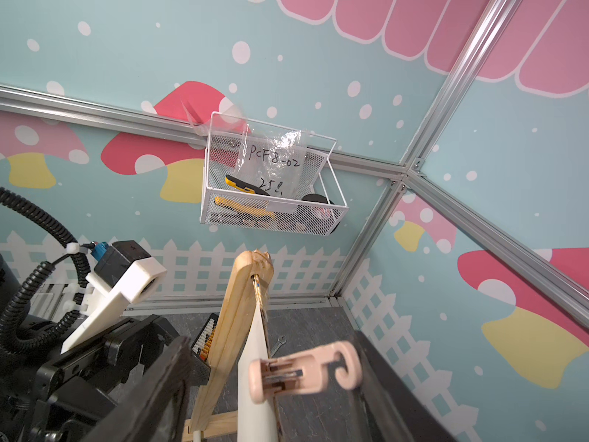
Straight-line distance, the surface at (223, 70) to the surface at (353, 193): 40.9 cm.
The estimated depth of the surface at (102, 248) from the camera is 20.1 cm.
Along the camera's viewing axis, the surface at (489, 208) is 51.4 cm out.
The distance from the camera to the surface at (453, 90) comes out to 55.3 cm.
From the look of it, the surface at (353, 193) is 66.0 cm from the camera.
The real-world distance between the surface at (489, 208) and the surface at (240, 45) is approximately 53.0 cm.
